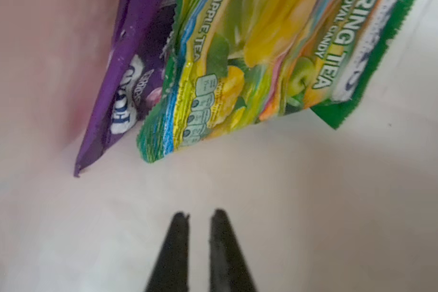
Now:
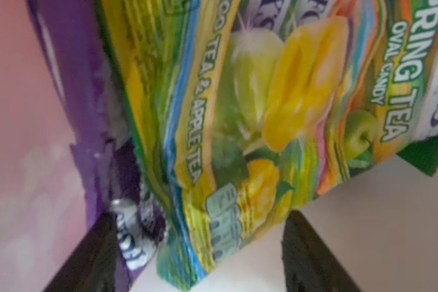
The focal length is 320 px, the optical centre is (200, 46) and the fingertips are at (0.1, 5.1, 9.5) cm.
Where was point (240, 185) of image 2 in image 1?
[220, 79]
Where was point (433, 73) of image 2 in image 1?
[358, 45]
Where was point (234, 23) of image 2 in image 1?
out of view
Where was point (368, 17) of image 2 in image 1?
out of view
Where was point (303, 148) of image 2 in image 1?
[262, 74]
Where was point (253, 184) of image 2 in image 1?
[228, 84]
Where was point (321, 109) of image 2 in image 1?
[285, 44]
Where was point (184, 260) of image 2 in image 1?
[159, 132]
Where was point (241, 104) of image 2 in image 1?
[243, 12]
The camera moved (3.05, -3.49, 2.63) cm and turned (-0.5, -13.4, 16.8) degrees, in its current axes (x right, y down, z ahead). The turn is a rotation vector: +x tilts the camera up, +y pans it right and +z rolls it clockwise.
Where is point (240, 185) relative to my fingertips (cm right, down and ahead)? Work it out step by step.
Same point in image 1: (220, 79)
Lens distortion: small
Without the rotation = (220, 79) rotated by (0.5, 13.4, -16.8) degrees = (305, 59)
Shift in y = 59 − 185 = -126 px
Pixels from centre = 59 − 46 = 13 px
Depth = (focal length × move down − pixels from centre × move ahead) ÷ shift = (320 × (-3.49) − 13 × 2.63) ÷ (-126) = (-1116.8 − 34.19) ÷ (-126) = -1150.99 ÷ (-126) = 9.1 cm
Right of the camera ≈ 1.1 cm
Down from the camera ≈ 3.7 cm
From the fingertips = (right, down, depth) − fingertips = (1.1, 3.7, 9.1) − (0.1, 5.1, 9.5) = (1.0, -1.4, -0.4) cm
Would the fingertips close on that exact spot? maybe
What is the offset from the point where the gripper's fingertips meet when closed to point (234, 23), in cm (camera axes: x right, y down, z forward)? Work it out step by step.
Same point in image 1: out of view, so can't triangulate
Depth ≈ 7.9 cm
Right of the camera = (x − centre x) × depth ÷ focal length = (234 − 200) × 7.9 ÷ 320 = 0.8 cm
Down from the camera = (y − centre y) × depth ÷ focal length = (23 − 46) × 7.9 ÷ 320 = -0.6 cm
From the fingertips = (right, down, depth) − fingertips = (0.8, -0.6, 7.9) − (0.1, 5.1, 9.5) = (0.7, -5.7, -1.6) cm
Would the fingertips close on that exact spot? no
